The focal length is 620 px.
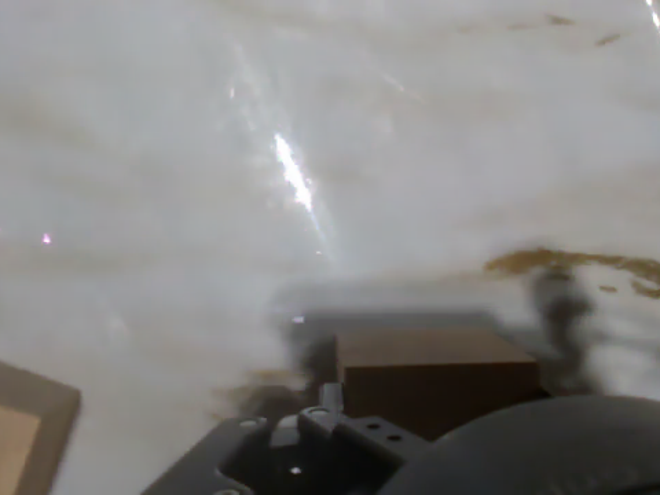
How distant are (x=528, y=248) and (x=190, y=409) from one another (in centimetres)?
17.5

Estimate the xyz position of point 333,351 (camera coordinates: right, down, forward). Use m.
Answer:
(0.002, 0.048, 0.290)

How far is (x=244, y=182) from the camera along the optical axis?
0.287 m

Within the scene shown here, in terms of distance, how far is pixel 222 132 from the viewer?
0.287 m

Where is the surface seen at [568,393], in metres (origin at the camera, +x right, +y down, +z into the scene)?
(0.112, 0.069, 0.294)

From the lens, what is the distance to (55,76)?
0.282 meters

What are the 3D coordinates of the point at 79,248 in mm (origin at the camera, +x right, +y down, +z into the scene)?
(-114, 0, 283)

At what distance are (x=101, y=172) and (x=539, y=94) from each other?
207 millimetres

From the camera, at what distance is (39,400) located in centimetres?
25.4

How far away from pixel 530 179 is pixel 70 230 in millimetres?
214

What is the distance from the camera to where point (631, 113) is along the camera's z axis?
0.298 meters

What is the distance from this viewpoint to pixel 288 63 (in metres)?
0.289

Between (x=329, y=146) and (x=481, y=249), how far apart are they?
0.087 m

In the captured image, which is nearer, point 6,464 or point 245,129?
point 6,464

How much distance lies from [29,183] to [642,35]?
29.4cm

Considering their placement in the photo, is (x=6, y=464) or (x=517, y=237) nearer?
(x=6, y=464)

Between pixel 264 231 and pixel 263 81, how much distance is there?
6.9cm

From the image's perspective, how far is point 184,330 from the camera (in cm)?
28.6

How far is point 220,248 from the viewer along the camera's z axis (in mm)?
287

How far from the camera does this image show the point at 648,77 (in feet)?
0.980

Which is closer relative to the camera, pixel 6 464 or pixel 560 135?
pixel 6 464
